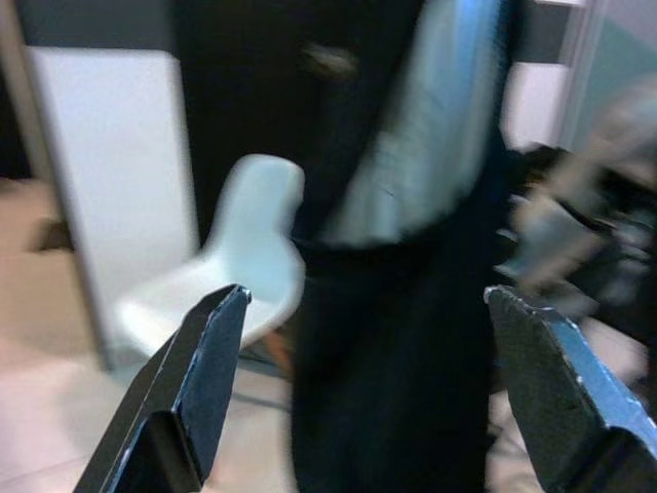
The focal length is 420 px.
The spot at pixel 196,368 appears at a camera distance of 3.0 inches.
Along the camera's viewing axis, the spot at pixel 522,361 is 3.6 inches out.
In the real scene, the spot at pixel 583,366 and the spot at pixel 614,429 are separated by 0.4 inches, point to point.
